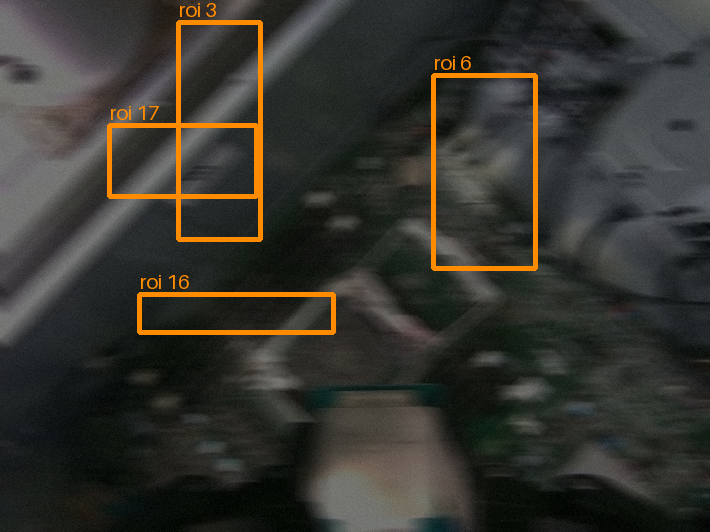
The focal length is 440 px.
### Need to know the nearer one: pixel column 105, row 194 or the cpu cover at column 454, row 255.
pixel column 105, row 194

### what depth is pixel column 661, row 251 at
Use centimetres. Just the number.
28.2

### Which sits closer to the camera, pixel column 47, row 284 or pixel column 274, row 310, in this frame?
pixel column 47, row 284

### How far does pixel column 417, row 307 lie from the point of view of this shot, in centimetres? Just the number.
27.0

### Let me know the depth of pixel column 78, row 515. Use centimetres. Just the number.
24.2

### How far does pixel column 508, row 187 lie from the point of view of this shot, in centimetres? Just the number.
28.5

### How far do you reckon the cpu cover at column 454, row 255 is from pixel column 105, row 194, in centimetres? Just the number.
19.7

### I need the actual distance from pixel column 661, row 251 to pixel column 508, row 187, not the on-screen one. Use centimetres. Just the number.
10.7

